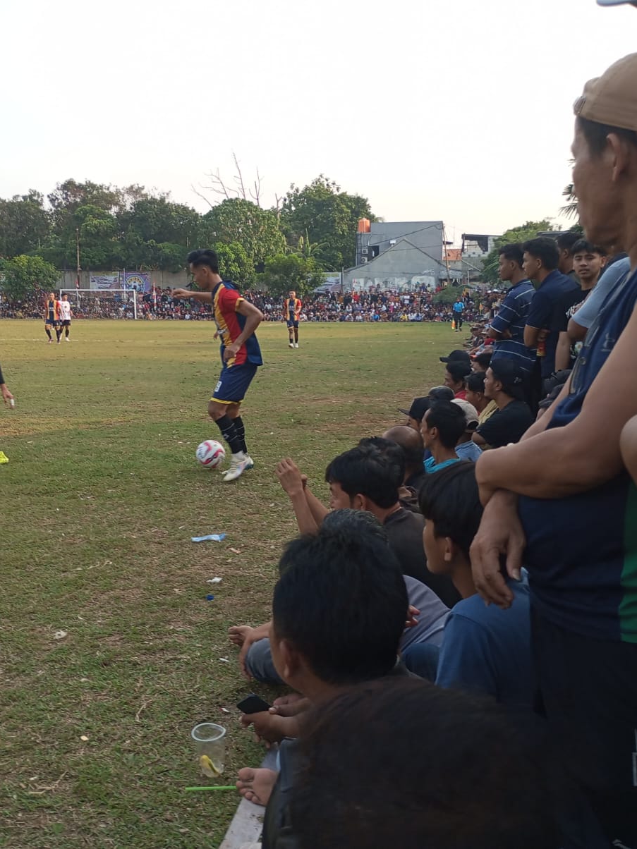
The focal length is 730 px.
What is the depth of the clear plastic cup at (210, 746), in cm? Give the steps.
Edges: (209, 722), (207, 777)
Real span: about 22.7 cm
Span in pixels = sqrt((209 - 207)^2 + (777 - 722)^2) = 55 px
Distance = focal length * real span / span in pixels = 730 * 22.7 / 55 = 301.3 cm
